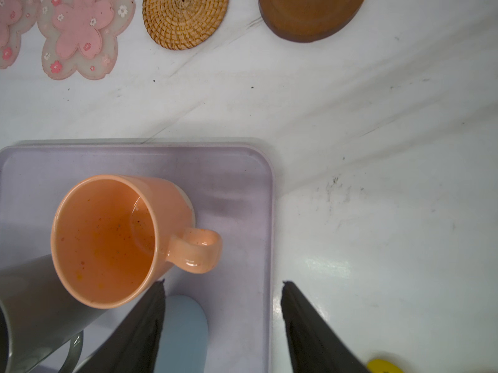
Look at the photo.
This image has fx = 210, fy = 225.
<question>Which vertical rule-of-thirds line is the peach mug farther from: left or right?</question>
<answer>right</answer>
<question>If the peach mug were moved to the opposite side of the gripper, would it then be to the left of the gripper from the camera's view?</question>
<answer>no</answer>
<question>After mirroring the image left-to-right, which would appear higher, the peach mug or the brown disc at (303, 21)?</question>
<answer>the brown disc</answer>
<question>Would shifting the gripper slightly leftward, as seen by the camera, bring it nearer to the brown disc?</question>
<answer>no</answer>
